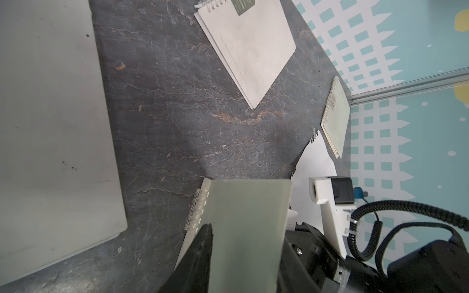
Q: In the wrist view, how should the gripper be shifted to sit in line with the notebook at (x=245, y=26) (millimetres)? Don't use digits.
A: Fourteen millimetres to the right, one hundred twenty-four millimetres up
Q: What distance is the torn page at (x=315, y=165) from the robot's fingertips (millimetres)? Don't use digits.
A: Three hundred seventy-six millimetres
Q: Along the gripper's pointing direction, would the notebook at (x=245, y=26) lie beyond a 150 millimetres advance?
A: Yes
